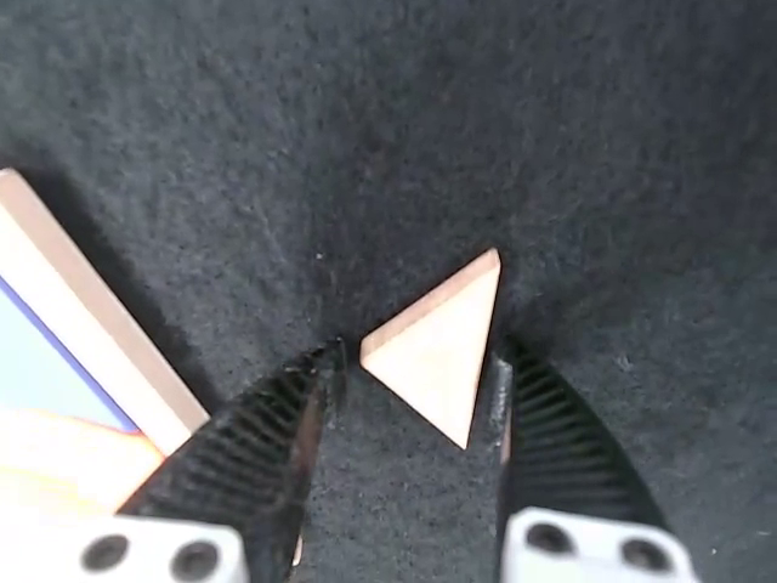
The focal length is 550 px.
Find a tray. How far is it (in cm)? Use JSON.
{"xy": [84, 315], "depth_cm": 10.3}
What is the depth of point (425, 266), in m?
0.108
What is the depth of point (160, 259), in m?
0.106
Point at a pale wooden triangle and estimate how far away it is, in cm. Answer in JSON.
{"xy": [438, 345], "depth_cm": 11.3}
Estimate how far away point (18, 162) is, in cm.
9.5
